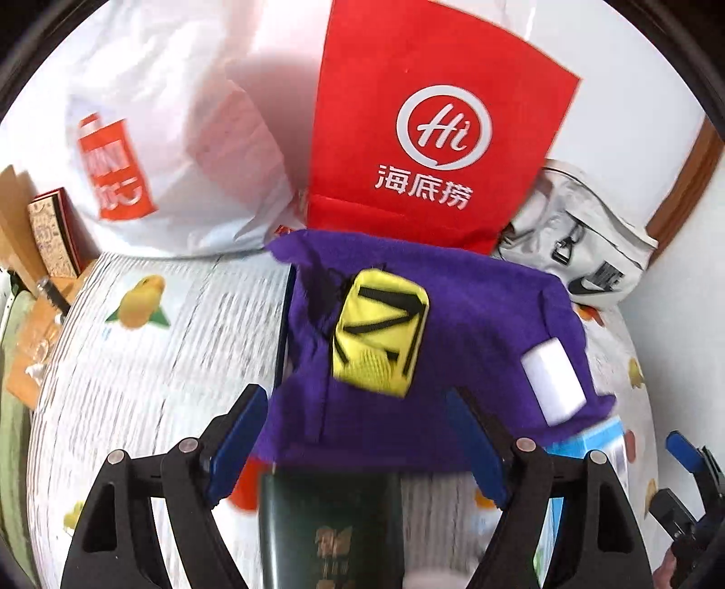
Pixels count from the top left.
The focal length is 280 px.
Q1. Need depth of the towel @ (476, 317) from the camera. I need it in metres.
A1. The camera is 0.283 metres from the towel @ (476, 317).

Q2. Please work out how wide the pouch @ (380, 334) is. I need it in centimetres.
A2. I'd estimate 7.1 centimetres.

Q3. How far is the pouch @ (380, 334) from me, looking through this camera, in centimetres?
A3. About 22.7 centimetres.

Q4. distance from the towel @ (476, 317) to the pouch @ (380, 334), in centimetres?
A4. I'd say 12.3 centimetres.

